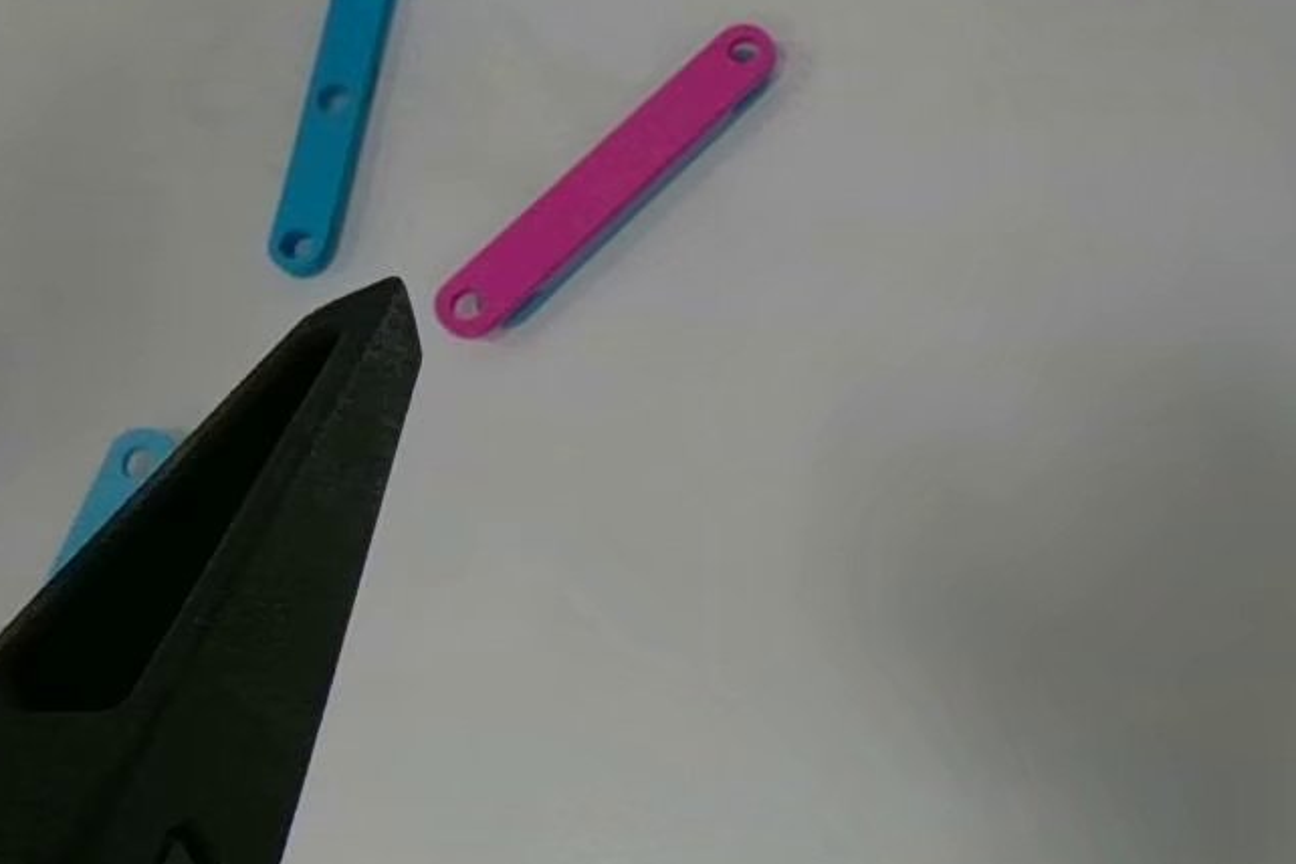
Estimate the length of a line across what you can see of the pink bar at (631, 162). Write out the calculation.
True size: about 12.9 cm
Edges: (448, 330), (768, 37)
Size in the image = sqrt((768 - 448)^2 + (330 - 37)^2) = 434 px
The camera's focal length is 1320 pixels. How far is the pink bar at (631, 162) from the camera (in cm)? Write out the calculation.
Distance from the camera = focal length * true size / size in the image = 1320 * 12.9 / 434 = 39.2 cm
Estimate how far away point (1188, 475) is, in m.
0.356
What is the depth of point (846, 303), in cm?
38.1
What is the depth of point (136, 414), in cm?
38.1
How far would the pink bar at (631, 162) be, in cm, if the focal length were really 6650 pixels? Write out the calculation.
Distance from the camera = focal length * true size / size in the image = 6650 * 12.9 / 434 = 197.7 cm
